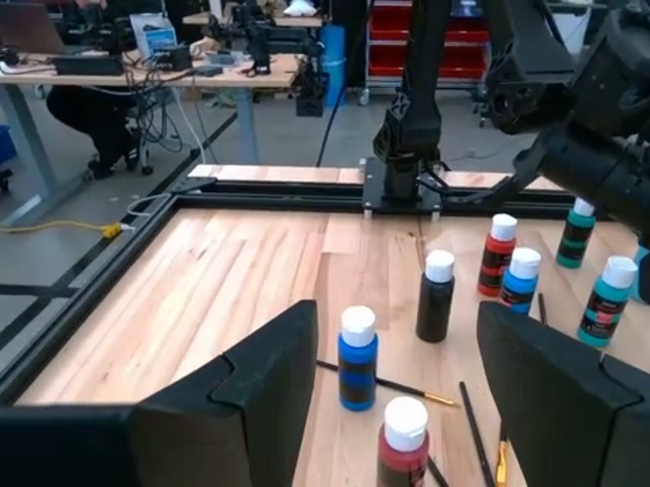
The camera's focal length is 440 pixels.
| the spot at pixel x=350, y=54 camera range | 3.89 m |
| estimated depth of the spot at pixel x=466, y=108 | 4.15 m |
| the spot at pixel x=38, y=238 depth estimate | 2.33 m |
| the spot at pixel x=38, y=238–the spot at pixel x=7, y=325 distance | 0.69 m |
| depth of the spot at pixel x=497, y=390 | 0.09 m |
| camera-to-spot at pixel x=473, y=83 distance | 4.06 m |
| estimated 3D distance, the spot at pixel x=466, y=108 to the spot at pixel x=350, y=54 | 1.23 m |
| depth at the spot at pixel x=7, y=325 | 1.77 m |
